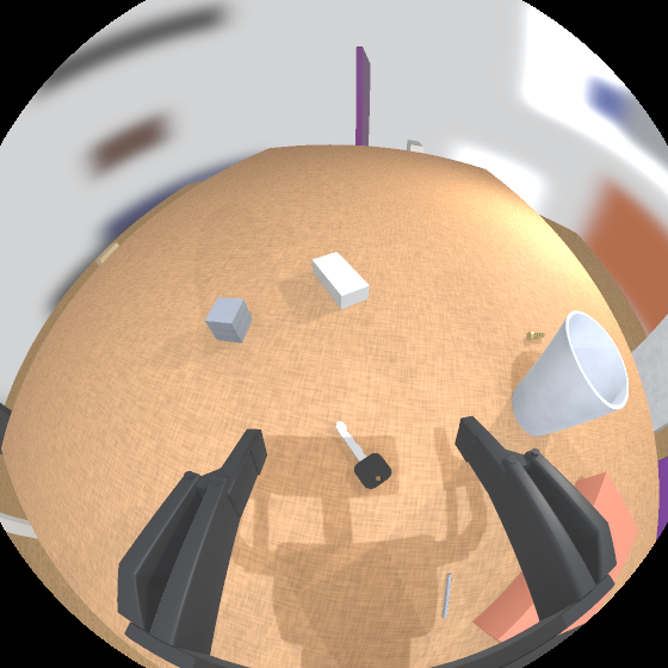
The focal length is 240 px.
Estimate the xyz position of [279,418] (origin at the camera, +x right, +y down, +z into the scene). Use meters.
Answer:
(-0.041, 0.064, 0.171)

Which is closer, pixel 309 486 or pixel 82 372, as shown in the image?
pixel 309 486

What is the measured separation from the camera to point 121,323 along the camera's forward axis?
0.774 feet

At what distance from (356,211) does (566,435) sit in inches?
17.18

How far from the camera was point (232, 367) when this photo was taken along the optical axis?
0.198 m

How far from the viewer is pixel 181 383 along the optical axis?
0.615 feet

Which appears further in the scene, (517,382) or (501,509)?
(517,382)

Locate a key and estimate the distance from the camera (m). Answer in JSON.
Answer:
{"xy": [365, 463], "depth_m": 0.147}

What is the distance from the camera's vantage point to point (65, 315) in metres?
0.260

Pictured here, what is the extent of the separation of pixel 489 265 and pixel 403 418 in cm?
26.8

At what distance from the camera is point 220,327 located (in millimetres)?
198

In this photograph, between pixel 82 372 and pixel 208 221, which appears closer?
pixel 82 372

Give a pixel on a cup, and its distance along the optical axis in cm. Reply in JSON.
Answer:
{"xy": [566, 383], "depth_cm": 9.9}

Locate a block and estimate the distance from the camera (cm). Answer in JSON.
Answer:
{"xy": [229, 320], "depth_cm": 19.3}

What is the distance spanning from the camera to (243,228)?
355 millimetres

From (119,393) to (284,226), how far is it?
329mm

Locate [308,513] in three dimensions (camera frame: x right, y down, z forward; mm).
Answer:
(-17, 121, 128)

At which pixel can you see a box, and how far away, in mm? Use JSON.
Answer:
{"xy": [340, 279], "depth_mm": 233}

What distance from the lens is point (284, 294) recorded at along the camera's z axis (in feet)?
0.828

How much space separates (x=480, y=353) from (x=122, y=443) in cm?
35.7

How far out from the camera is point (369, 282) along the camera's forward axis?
26.1cm
